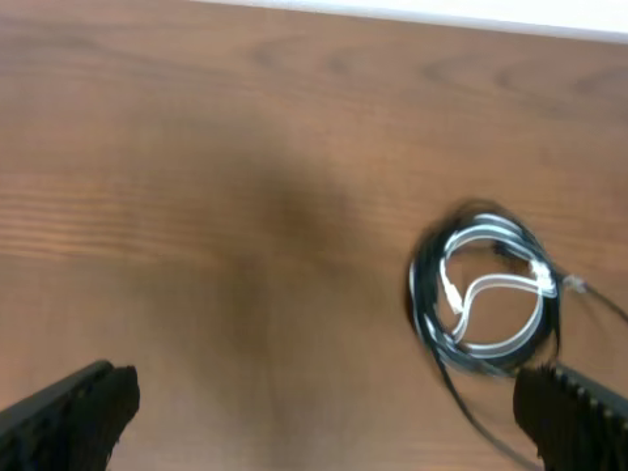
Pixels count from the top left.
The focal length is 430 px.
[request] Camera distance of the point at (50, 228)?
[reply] Roughly 0.366 meters.
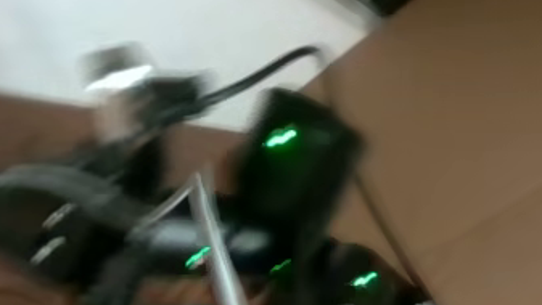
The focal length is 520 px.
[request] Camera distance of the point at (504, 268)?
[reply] Roughly 0.870 meters.
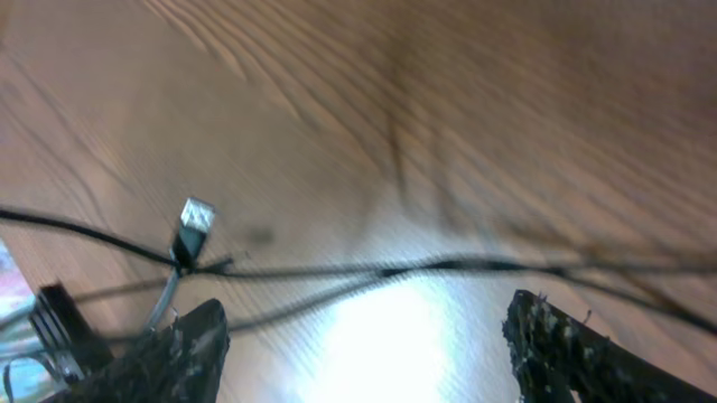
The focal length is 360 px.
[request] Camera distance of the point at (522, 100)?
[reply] Roughly 0.224 meters.
